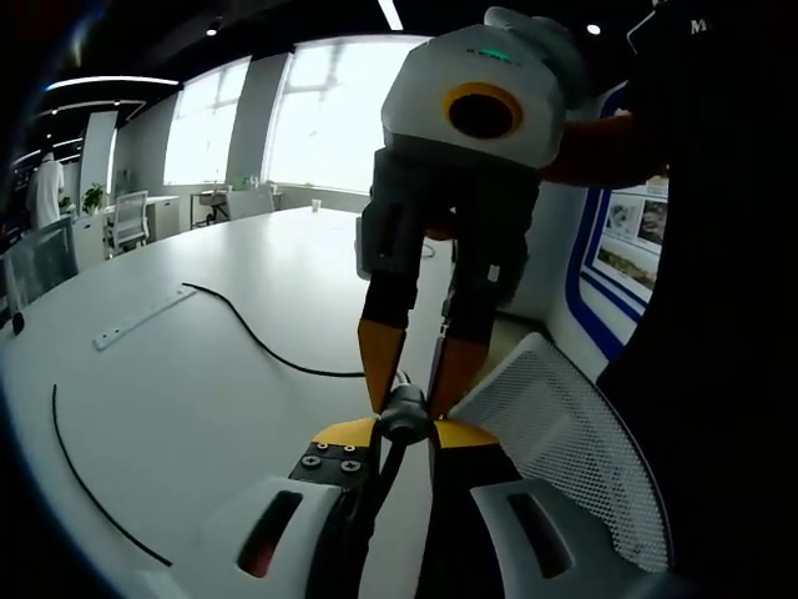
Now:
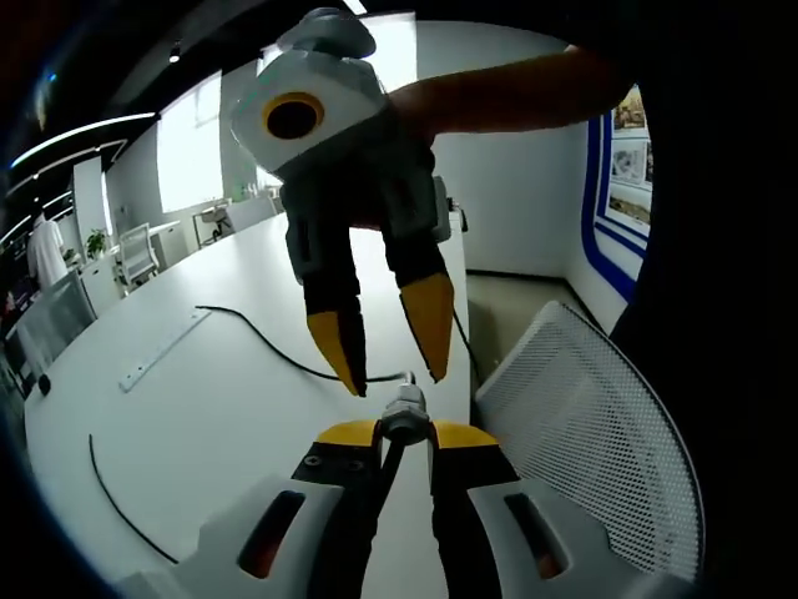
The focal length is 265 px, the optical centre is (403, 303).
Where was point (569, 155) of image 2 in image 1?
[567, 203]
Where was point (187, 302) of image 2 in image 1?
[175, 277]
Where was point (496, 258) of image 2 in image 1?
hidden
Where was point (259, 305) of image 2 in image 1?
[247, 294]
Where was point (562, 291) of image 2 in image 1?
[539, 334]
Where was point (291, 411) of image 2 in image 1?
[265, 401]
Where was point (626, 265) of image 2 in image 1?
[606, 315]
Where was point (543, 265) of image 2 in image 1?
[523, 306]
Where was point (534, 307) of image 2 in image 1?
[511, 340]
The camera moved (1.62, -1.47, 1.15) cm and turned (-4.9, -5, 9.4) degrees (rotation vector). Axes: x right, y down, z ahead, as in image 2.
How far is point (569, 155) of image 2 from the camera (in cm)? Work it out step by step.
In image 1: (567, 203)
Lens distortion: too large to triangulate
Depth: about 176.1 cm
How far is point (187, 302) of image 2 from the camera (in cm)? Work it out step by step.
In image 1: (175, 277)
Lens distortion: too large to triangulate
Depth: about 54.0 cm
